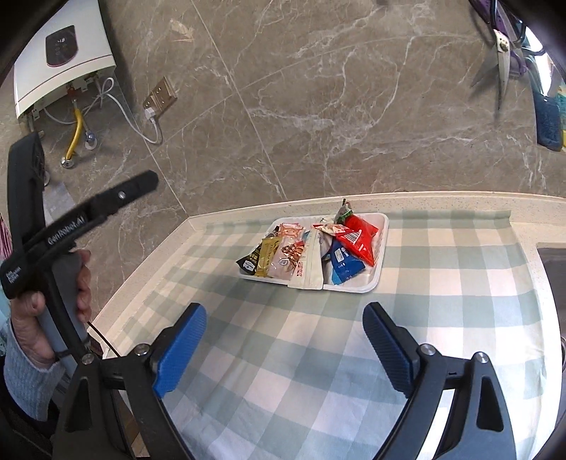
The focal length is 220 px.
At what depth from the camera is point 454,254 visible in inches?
11.14

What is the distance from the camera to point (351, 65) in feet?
0.856

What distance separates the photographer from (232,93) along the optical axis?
1.258ft

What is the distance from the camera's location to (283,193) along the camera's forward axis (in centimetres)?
52.6

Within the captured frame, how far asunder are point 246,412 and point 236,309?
0.202 m

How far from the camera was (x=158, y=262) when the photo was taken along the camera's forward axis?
0.672 m

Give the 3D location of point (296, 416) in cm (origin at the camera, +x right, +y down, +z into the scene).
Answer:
(1.5, 21.0, 20.0)

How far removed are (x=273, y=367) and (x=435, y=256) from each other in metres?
0.311

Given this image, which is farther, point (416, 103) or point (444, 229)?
point (444, 229)

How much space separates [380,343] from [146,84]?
0.780 m

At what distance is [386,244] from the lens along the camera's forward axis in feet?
1.223

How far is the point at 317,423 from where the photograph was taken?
0.185 meters

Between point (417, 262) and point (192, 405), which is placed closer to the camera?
point (192, 405)

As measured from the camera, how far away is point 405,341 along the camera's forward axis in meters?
0.074

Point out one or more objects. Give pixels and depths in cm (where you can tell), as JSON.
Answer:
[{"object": "wall-mounted water heater", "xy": [64, 57]}, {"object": "checked cloth", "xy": [442, 283], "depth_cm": 25.8}]

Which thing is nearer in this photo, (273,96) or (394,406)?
(394,406)

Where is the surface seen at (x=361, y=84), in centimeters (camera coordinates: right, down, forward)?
(13.2, -27.1, 27.9)

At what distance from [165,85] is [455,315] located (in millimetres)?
794
